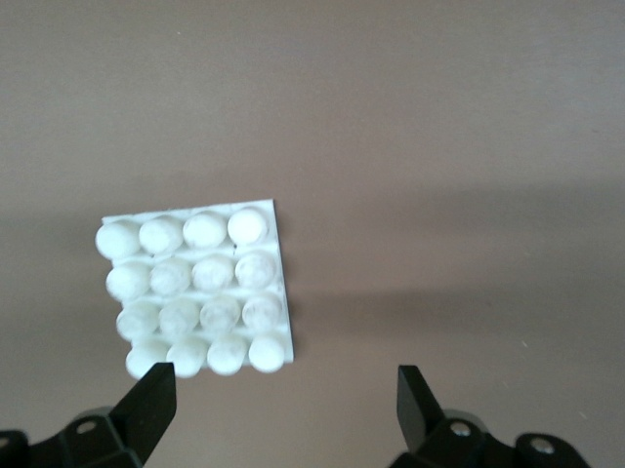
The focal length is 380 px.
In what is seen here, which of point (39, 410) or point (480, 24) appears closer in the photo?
point (480, 24)

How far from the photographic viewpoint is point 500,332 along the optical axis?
0.284 meters

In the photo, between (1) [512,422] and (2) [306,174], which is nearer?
(2) [306,174]

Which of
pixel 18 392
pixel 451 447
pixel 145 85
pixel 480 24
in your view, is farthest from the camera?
pixel 18 392

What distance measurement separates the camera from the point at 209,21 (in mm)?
246

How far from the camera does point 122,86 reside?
259 millimetres

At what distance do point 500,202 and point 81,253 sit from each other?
1.029 ft

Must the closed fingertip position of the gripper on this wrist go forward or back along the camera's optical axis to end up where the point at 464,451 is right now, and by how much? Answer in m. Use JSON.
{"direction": "back", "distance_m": 0.068}

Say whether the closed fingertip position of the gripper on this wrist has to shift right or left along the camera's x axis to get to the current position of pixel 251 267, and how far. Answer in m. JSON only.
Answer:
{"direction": "left", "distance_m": 0.033}

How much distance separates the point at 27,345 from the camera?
0.311 m

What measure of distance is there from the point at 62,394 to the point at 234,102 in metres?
0.285

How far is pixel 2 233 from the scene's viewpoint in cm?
29.0

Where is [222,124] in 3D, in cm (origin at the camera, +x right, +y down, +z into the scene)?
(-6.4, -7.7, 26.1)

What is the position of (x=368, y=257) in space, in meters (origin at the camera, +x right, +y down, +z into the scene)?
(0.039, 0.016, 0.277)

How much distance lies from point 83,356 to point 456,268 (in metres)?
0.307

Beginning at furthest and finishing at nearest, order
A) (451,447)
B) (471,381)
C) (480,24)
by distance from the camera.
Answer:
1. (471,381)
2. (480,24)
3. (451,447)

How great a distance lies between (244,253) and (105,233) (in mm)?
96

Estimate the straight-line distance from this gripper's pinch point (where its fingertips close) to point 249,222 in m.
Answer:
0.119

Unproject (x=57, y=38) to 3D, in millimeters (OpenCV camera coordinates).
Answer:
(-175, -134, 254)

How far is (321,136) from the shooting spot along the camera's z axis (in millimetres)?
259

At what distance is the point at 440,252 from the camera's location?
27.2cm

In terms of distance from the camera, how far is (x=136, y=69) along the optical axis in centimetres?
25.6

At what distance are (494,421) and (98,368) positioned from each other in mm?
329

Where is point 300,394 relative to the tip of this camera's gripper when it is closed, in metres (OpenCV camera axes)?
(-0.001, 0.070, 0.143)

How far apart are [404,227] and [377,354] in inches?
4.04

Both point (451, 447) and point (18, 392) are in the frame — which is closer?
point (451, 447)

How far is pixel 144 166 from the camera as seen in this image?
0.892 ft
